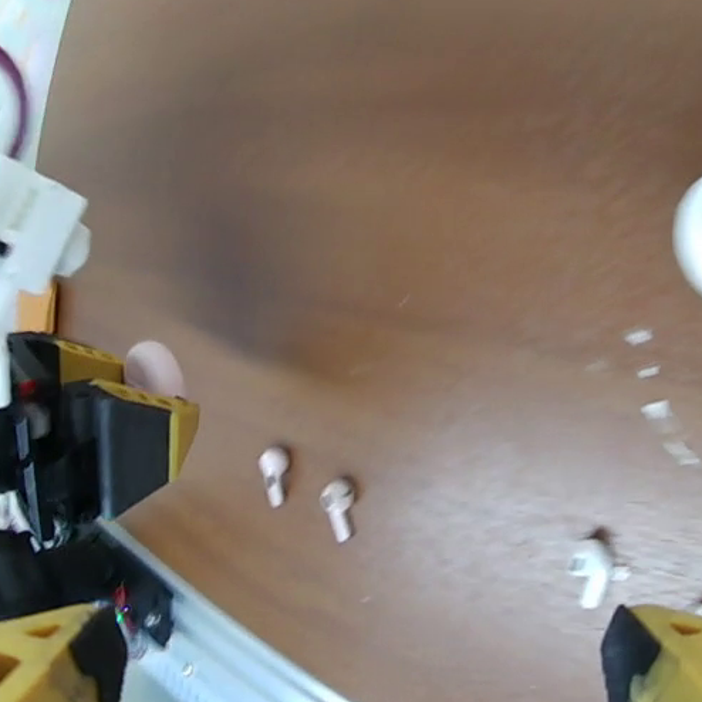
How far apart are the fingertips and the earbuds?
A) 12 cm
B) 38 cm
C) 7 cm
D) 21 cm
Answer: D)
